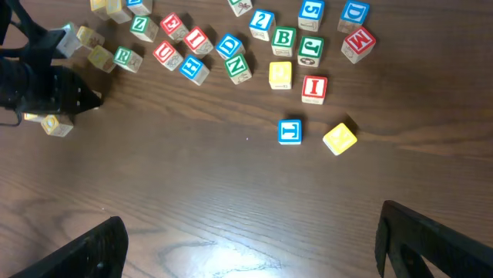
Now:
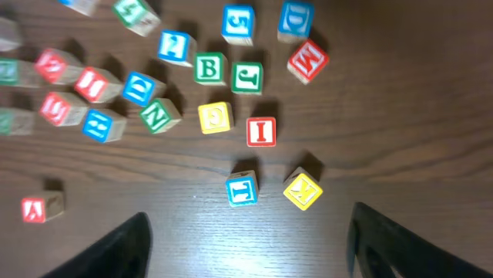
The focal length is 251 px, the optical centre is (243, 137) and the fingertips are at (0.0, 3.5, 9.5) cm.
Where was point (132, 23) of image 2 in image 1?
[236, 3]
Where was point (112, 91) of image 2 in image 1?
[206, 48]
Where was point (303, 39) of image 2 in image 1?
[357, 27]
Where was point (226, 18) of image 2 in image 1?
[304, 6]
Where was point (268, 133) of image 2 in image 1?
[320, 88]
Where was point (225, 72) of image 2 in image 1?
[294, 45]
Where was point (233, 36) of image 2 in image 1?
[306, 19]
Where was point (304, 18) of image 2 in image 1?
[361, 11]
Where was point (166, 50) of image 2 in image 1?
[256, 22]
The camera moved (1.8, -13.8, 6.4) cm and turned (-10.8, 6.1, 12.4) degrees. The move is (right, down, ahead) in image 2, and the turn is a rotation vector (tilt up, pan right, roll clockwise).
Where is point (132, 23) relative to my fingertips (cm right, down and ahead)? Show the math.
Match in image 1: (236, 3)
Lens distortion: small
With the camera's turn undone = (236, 3) rotated by (10.8, -6.1, -12.4) degrees = (168, -59)
Disparity in y = -59 - 23 = -82 px
Pixels from centre = -59 - 137 = -196 px
Depth = (focal length * move down - pixels from centre * move ahead) / disparity = (251 * (-13.8) - (-196) * 6.4) / (-82) = (-3463.8 - (-1254.4)) / (-82) = -2209.4 / (-82) = 26.9 cm
Right of the camera ≈ -12.1 cm
Down from the camera ≈ -12.4 cm
From the fingertips = (right, down, depth) - fingertips = (-12.1, -12.4, 26.9) - (0.0, 3.5, 9.5) = (-12.1, -15.9, 17.4) cm
Would the fingertips close on that exact spot? no
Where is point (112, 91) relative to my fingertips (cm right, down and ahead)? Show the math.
Match in image 1: (206, 48)
Lens distortion: small
With the camera's turn undone = (206, 48) rotated by (10.8, -6.1, -12.4) degrees = (148, 2)
Disparity in y = 2 - 91 = -89 px
Pixels from centre = 2 - 137 = -135 px
Depth = (focal length * move down - pixels from centre * move ahead) / disparity = (251 * (-13.8) - (-135) * 6.4) / (-89) = (-3463.8 - (-864)) / (-89) = -2599.8 / (-89) = 29.2 cm
Right of the camera ≈ -15.5 cm
Down from the camera ≈ -5.4 cm
From the fingertips = (right, down, depth) - fingertips = (-15.5, -5.4, 29.2) - (0.0, 3.5, 9.5) = (-15.5, -8.9, 19.7) cm
Would the fingertips close on that exact spot? no
